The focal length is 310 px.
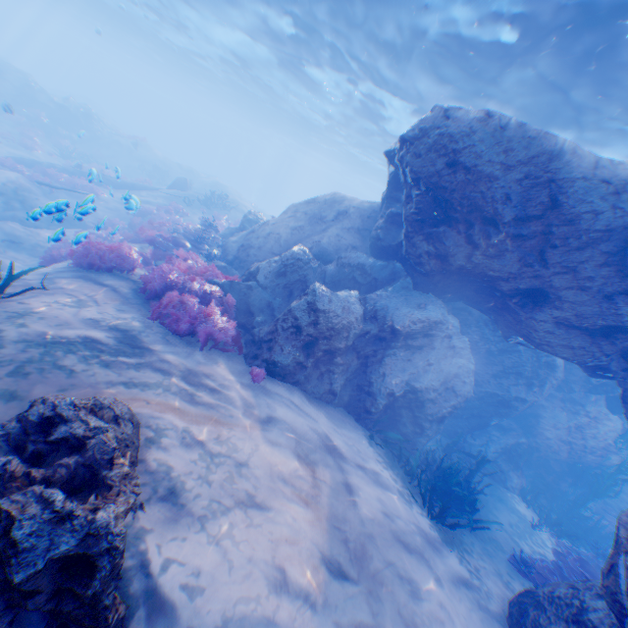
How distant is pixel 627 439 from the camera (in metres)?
11.5

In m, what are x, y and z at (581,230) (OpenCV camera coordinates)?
(4.96, -1.56, 5.82)

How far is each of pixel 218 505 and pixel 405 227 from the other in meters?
7.04

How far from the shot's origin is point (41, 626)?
7.54 feet

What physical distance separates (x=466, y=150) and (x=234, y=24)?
21.0m

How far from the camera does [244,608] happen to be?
2982 millimetres

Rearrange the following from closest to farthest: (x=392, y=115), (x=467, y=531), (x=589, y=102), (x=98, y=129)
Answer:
(x=467, y=531) → (x=589, y=102) → (x=392, y=115) → (x=98, y=129)

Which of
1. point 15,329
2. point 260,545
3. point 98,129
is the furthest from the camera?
point 98,129

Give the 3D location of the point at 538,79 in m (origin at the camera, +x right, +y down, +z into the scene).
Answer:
(7.98, -8.33, 11.17)

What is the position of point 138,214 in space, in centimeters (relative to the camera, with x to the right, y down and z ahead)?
(-1020, -580, 1828)

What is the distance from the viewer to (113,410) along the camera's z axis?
129 inches

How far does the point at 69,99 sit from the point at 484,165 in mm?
39229

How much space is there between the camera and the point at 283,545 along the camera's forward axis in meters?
3.63

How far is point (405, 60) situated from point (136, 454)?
17712 mm

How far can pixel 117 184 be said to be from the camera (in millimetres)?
21344

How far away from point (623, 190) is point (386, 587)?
7.49m

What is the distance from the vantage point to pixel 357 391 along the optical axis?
8.39 m

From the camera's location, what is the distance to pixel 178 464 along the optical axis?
12.3 ft

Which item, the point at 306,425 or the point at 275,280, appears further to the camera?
the point at 275,280

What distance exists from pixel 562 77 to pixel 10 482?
53.1 feet

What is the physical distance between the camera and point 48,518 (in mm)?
2072

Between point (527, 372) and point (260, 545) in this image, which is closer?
point (260, 545)

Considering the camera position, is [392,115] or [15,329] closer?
[15,329]
